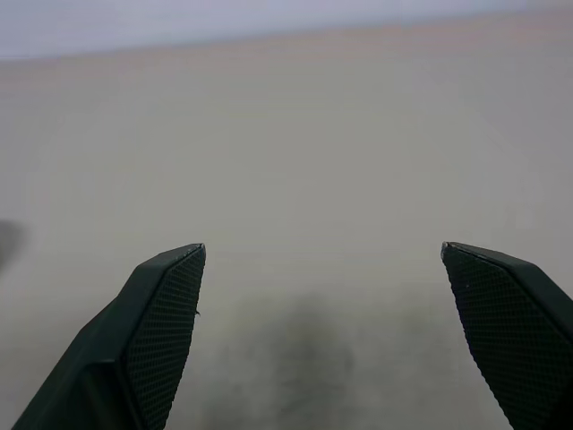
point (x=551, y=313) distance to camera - 6.3 centimetres
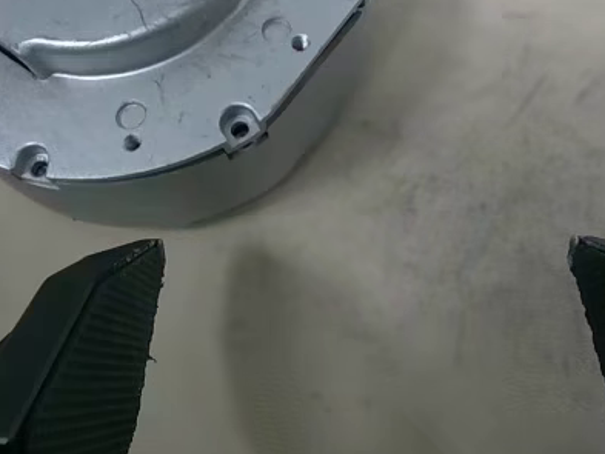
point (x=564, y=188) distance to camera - 12.7 centimetres
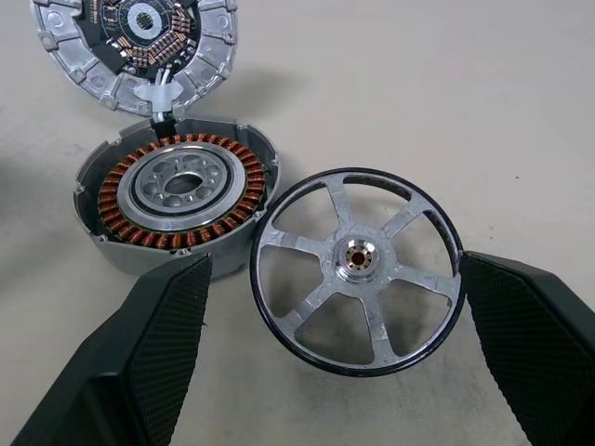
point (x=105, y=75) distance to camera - 18.0 centimetres
